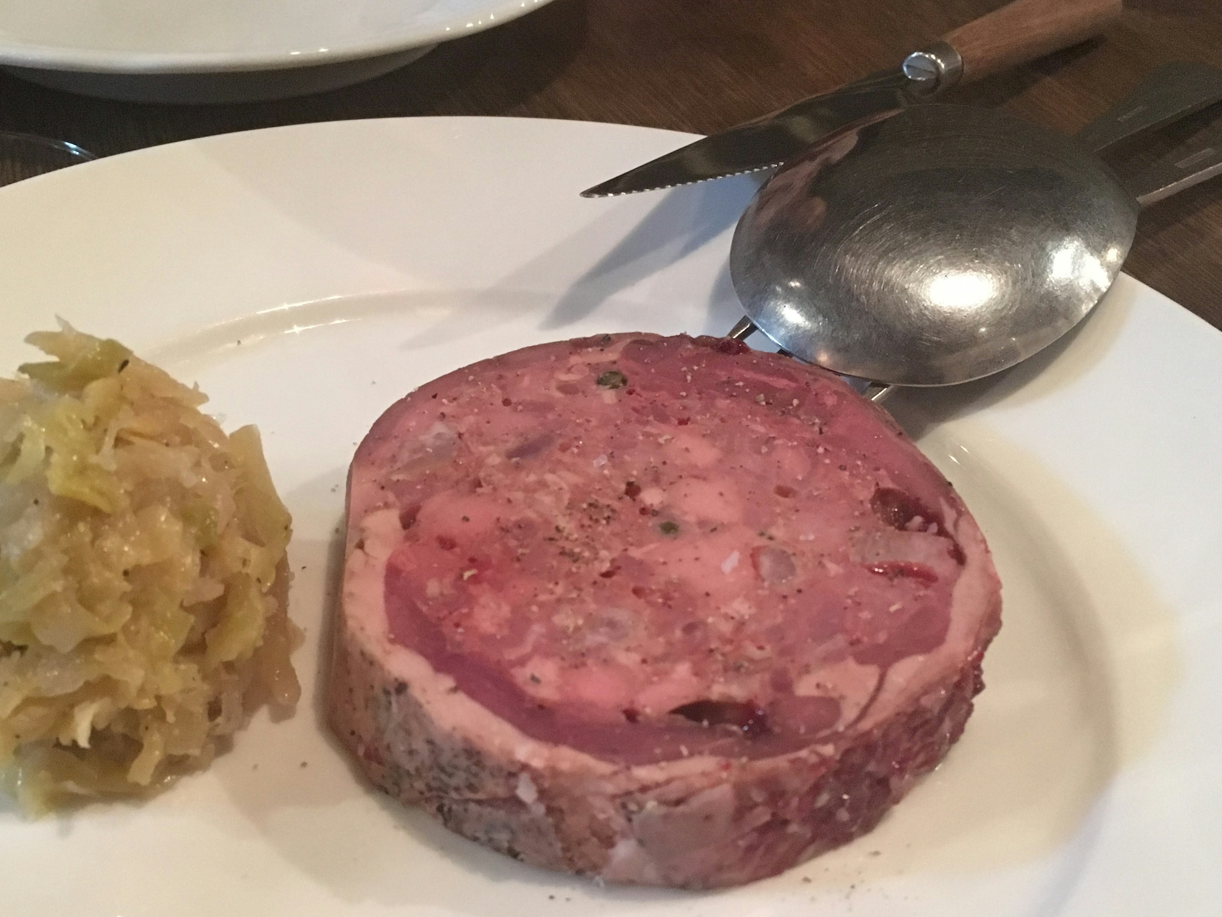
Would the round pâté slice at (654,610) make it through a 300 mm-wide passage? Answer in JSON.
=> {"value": true}
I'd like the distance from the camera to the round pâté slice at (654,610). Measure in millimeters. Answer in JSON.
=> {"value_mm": 277}
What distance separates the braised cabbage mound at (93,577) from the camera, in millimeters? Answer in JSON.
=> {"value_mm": 257}
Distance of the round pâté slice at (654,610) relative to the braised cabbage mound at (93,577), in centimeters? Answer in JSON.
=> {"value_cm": 8.6}
